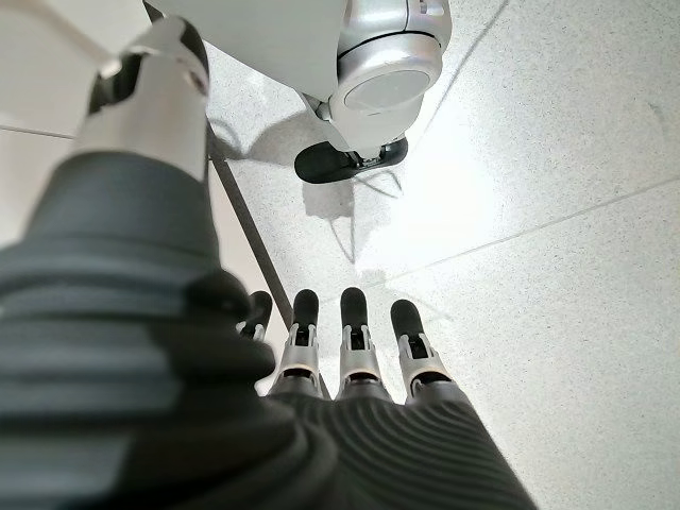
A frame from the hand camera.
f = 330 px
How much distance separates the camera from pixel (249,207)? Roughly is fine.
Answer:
About 24 in from the camera.
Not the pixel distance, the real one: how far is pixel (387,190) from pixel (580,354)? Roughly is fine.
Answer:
roughly 15 in
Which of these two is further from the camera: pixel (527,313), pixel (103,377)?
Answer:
Pixel (527,313) is more distant.
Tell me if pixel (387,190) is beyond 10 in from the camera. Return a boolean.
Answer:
True
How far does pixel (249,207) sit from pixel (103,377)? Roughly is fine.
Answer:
That's roughly 22 in.
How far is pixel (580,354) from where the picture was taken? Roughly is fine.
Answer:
Roughly 21 in.
